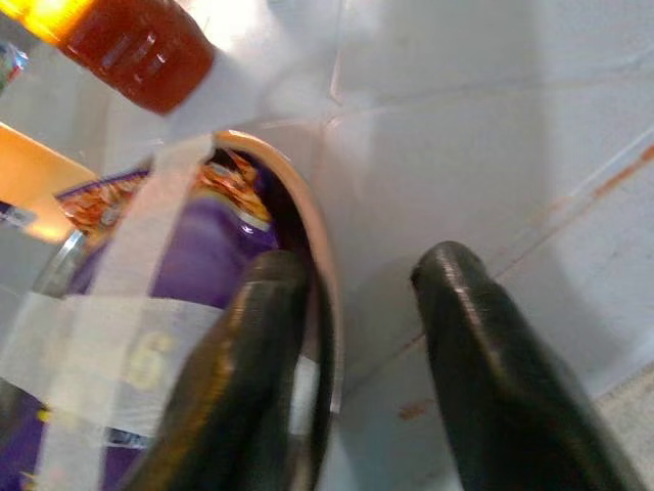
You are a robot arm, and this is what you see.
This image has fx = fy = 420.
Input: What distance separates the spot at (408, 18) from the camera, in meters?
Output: I'd estimate 0.163 m.
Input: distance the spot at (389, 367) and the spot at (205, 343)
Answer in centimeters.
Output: Looks like 5.0 cm.
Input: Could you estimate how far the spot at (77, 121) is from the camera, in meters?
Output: Close to 0.346 m.
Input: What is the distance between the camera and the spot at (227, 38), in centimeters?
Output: Estimated at 24.6 cm.
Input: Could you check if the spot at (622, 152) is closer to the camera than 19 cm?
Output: Yes.
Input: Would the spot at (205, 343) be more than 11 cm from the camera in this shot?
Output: No.
